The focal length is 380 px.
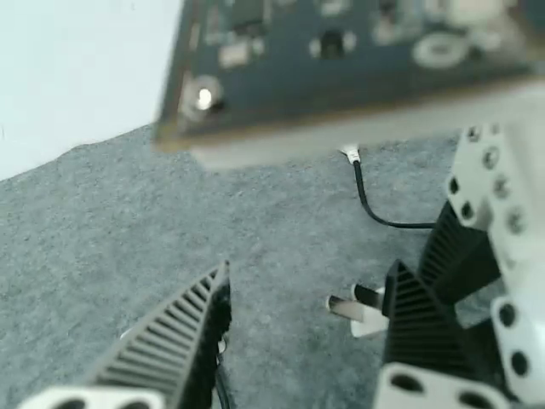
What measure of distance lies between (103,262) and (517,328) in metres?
0.327

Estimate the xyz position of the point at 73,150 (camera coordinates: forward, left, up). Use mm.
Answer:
(474, 242, 68)

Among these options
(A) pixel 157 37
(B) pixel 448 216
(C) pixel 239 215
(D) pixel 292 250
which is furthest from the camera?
(A) pixel 157 37

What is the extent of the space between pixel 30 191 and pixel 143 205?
0.155 metres

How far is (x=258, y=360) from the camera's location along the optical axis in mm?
258

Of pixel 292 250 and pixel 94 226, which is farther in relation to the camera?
pixel 94 226

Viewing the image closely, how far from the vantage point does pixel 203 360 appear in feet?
0.295

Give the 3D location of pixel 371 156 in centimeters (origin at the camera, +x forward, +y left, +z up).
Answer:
(37.0, -9.7, 4.7)

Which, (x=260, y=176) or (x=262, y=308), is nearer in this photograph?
(x=262, y=308)

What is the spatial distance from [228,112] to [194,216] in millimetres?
304

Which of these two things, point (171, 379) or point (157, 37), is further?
point (157, 37)

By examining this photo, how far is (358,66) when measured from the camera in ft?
0.203

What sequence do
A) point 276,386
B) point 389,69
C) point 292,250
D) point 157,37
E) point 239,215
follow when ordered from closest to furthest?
1. point 389,69
2. point 276,386
3. point 292,250
4. point 239,215
5. point 157,37

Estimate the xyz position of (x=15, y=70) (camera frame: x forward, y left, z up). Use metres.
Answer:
(0.398, 0.265, 0.140)

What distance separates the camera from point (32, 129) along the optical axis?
44.1cm

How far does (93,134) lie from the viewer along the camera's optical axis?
0.470m

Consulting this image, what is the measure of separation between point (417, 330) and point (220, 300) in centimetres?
5.2

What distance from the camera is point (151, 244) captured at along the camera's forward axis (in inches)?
13.67

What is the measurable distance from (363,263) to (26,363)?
0.265 m

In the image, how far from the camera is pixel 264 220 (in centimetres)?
34.0

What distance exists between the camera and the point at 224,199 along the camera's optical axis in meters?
0.369

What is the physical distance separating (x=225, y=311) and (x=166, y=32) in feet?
1.317

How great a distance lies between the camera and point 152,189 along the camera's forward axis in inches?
15.67
